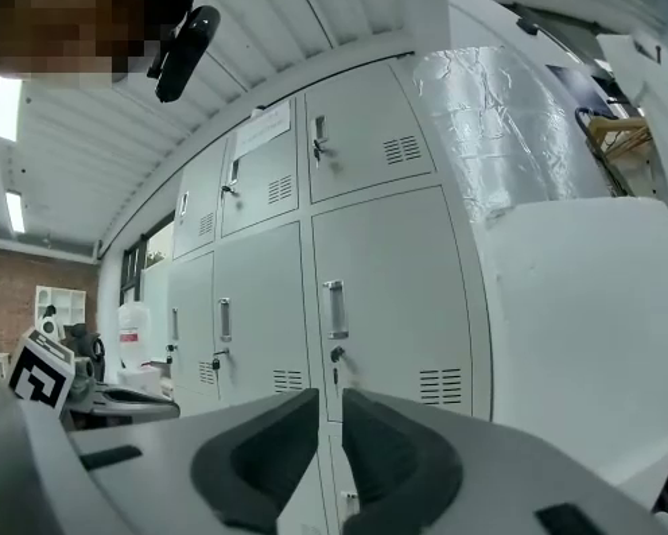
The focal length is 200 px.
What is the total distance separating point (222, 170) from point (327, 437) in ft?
2.643

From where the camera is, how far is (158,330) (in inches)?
79.38

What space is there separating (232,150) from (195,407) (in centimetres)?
85.4

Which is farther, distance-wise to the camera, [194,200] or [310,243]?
[194,200]

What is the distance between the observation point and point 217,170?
62.4cm

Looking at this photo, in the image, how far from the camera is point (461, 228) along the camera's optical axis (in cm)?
31.6

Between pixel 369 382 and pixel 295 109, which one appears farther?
pixel 295 109

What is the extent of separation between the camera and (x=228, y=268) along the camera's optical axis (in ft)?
1.640

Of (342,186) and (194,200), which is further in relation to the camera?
(194,200)

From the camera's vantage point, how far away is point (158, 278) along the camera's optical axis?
219.0 cm

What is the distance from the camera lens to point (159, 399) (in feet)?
0.574

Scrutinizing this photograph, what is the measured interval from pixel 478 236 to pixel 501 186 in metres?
0.132

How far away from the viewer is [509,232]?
237 mm

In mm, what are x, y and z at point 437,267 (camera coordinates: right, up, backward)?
(170, 2, -319)

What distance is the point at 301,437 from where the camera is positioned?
0.263 feet

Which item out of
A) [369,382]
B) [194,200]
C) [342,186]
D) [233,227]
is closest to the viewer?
[369,382]

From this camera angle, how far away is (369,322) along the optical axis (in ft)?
1.123

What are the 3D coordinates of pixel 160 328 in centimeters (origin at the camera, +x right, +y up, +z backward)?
(-214.6, -70.3, -199.0)

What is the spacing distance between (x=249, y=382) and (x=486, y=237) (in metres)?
0.548

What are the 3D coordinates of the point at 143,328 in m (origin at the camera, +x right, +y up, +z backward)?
(-1.472, -0.432, -1.176)

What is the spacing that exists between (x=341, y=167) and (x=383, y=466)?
0.474 metres

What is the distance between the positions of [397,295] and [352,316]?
0.289ft

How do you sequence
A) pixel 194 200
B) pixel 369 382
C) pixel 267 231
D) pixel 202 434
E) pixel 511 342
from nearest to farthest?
pixel 202 434 → pixel 511 342 → pixel 369 382 → pixel 267 231 → pixel 194 200
